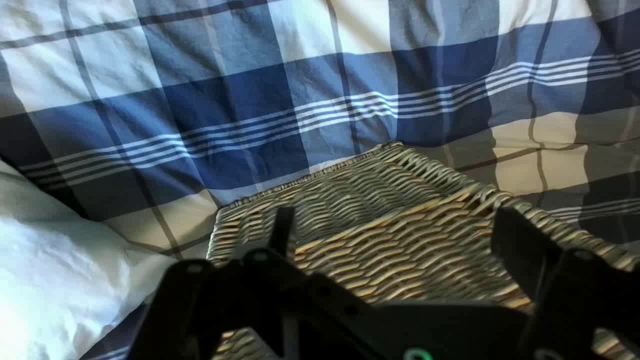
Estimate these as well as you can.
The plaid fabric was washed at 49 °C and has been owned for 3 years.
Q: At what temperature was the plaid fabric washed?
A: The plaid fabric was washed at 49 °C.
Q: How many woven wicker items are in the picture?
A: There is one woven wicker item.
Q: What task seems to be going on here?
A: Possibly handling a wicker basket on a bed
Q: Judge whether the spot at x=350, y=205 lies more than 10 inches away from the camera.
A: yes
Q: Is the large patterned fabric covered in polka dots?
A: No, it's plaid.
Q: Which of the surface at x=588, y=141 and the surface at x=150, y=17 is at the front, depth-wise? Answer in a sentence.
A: The surface at x=150, y=17 is in front.
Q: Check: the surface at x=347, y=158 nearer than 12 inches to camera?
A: no
